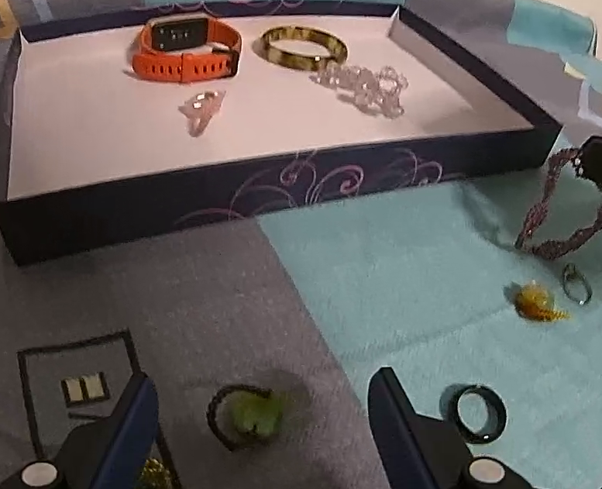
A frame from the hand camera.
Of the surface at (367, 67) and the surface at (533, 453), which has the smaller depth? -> The surface at (533, 453).
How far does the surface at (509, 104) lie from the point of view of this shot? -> 28.9 centimeters.
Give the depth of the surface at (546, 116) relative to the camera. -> 26.4 centimeters.
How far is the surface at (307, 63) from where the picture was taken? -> 29.6 centimeters.
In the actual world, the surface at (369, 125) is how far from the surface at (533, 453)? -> 19.2 centimeters.
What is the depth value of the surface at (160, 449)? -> 12.7 centimeters.
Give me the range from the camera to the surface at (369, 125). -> 26.6 centimeters.
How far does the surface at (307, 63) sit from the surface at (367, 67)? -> 5.4 centimeters.
